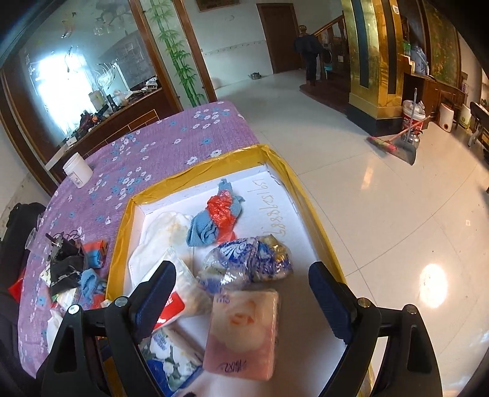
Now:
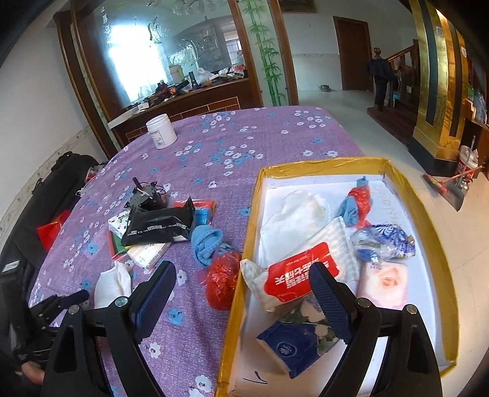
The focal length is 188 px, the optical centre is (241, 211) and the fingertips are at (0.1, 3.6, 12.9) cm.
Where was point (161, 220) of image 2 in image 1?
[64, 270]
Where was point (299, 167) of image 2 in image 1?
[163, 186]
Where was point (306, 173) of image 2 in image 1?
[173, 189]
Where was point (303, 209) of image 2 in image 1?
[158, 237]
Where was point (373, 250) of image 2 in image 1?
[219, 279]
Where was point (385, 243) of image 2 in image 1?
[232, 269]
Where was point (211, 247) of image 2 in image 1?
[90, 289]
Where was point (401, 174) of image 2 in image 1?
[279, 160]
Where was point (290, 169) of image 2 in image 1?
[155, 191]
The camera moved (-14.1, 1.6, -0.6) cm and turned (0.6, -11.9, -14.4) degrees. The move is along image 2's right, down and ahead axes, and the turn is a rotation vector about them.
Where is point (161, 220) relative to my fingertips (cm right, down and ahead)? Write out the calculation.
In image 1: (64, 270)
Lens distortion: too large to triangulate
Depth by eye ≈ 24.7 cm
Right of the camera ≈ -11.2 cm
Down from the camera ≈ 1.4 cm
Offset = (right, down, depth) − fingertips = (-11.2, 1.4, 24.7) − (0.1, 3.6, 12.9) = (-11.3, -2.2, 11.8) cm
Between the fingers? no
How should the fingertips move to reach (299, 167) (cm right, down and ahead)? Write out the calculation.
In image 1: (163, 186)
Lens distortion: too large to triangulate
Depth by eye ≈ 28.6 cm
Right of the camera ≈ 9.2 cm
Down from the camera ≈ -7.0 cm
Offset = (right, down, depth) − fingertips = (9.2, -7.0, 28.6) − (0.1, 3.6, 12.9) = (9.1, -10.6, 15.7) cm
Between the fingers? no
